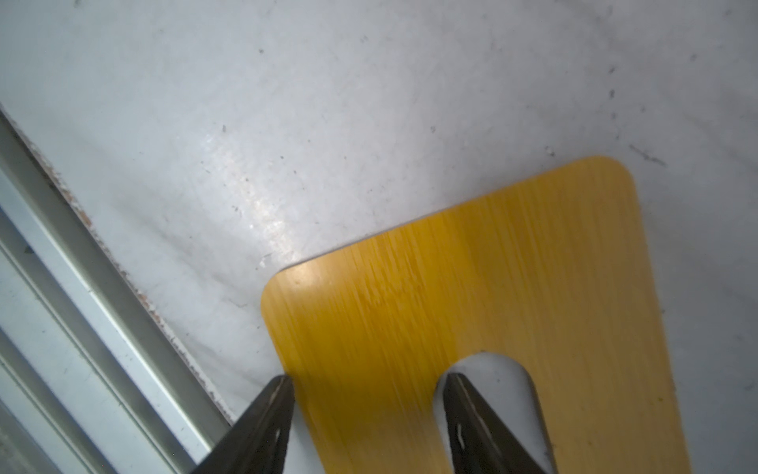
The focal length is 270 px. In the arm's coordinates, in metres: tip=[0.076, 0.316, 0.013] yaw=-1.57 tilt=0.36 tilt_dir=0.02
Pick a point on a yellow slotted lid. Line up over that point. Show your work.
Yellow slotted lid: pixel (492, 267)
Where the gripper would land: (371, 388)
Gap right in the image: about 0.040 m
Gap up in the image: about 0.042 m
Image right, in the arm's axes = (cos(yaw), sin(yaw)) = (cos(-1.57), sin(-1.57)) = (0.001, -1.000)
Image up, in the arm's axes = (-sin(yaw), cos(yaw)) = (1.000, 0.001)
Move = gap right * image right + gap up * image up = 0.040 * (0.001, -1.000) + 0.042 * (1.000, 0.001) = (0.042, -0.040) m
Goal = tip + move = (0.076, 0.316) + (0.042, -0.040) = (0.118, 0.276) m
Length of the move = sqrt(0.042^2 + (-0.040)^2) = 0.058 m
Lined up before moving (within 0.02 m)? 0.058 >= 0.02, so no
